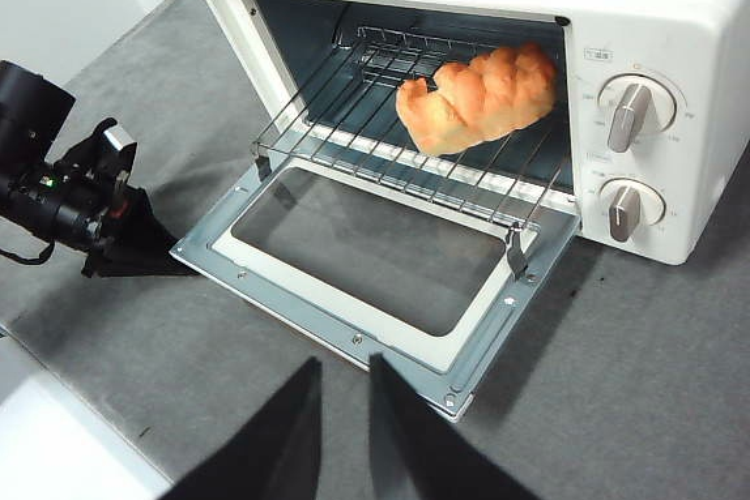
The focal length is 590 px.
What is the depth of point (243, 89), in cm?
70.4
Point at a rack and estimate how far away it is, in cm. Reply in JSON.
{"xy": [339, 122], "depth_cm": 54.7}
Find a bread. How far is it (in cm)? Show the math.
Pixel: (486, 98)
Opposite edges: (404, 124), (555, 72)
Size in pixels = √((555 - 404)² + (124 - 72)²) = 160 px
True size ≈ 10.0 cm
Distance = focal length × true size / size in pixels = 590 × 10.0 / 160 = 36.9 cm
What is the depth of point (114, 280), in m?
0.57
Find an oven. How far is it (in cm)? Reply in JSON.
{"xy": [400, 252], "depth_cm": 48.3}
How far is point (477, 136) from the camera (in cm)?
40.0
